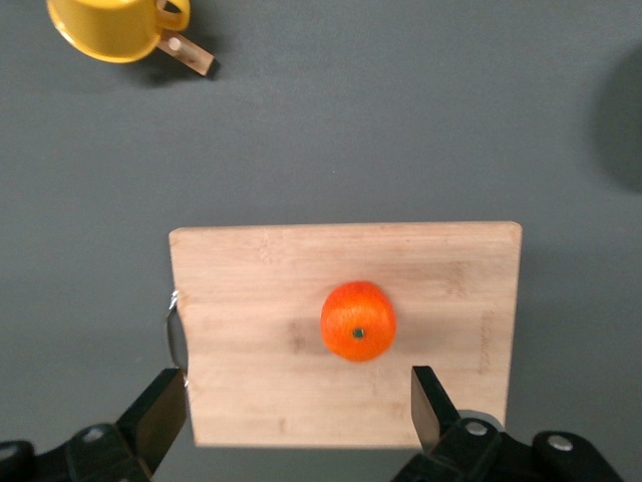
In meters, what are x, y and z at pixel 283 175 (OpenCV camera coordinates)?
(-0.038, -0.066, 0.366)

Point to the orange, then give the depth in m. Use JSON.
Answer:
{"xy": [358, 320], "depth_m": 0.325}

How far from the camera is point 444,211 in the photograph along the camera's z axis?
36.7cm

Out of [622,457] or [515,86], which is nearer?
[515,86]

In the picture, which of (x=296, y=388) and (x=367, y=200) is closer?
(x=367, y=200)

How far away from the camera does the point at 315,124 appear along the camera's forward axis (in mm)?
355

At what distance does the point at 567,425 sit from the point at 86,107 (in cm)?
57.9

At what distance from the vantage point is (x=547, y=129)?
0.35 meters

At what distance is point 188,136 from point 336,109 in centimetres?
14.0

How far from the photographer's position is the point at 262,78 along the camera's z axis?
34.8cm

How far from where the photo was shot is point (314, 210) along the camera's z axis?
37.2cm

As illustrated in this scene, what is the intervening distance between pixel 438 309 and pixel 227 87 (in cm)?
28.7

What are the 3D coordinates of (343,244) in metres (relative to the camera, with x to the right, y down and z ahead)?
(0.018, -0.001, 0.366)

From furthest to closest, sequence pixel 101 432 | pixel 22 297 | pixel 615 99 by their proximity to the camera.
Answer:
pixel 22 297, pixel 615 99, pixel 101 432

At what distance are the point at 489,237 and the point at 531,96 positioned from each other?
0.425 ft

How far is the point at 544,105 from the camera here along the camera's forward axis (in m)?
0.34

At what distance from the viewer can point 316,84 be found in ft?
1.14

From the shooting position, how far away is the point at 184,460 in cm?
43.8
